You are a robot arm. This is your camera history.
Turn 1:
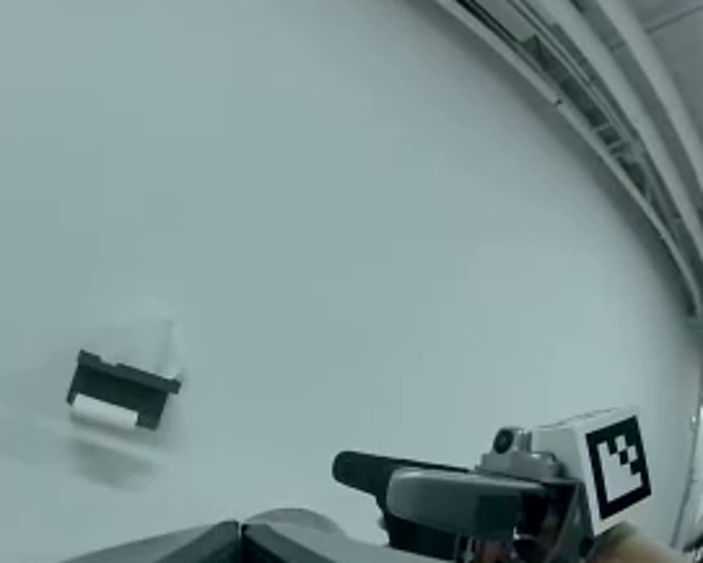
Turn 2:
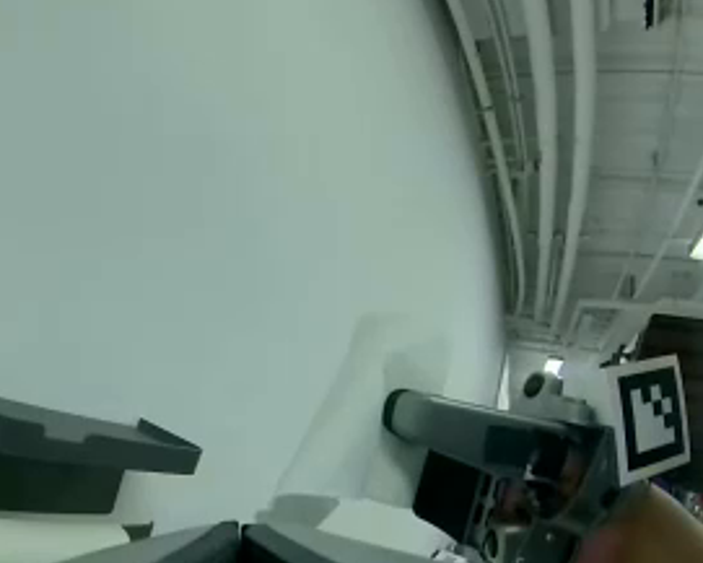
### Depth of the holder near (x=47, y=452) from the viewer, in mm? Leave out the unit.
152

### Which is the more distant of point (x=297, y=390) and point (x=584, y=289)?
point (x=584, y=289)

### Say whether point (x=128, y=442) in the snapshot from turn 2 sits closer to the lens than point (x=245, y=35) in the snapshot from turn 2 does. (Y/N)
Y.

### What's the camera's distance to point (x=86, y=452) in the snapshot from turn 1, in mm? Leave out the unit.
518

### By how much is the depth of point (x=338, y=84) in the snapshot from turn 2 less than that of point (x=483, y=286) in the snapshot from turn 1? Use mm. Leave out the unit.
551

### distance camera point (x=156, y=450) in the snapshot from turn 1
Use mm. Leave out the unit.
592

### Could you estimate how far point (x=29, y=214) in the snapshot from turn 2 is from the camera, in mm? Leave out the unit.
219

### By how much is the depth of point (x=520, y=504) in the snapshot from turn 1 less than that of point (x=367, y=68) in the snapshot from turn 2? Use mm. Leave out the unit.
564

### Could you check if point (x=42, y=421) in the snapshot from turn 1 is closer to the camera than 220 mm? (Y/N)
N.

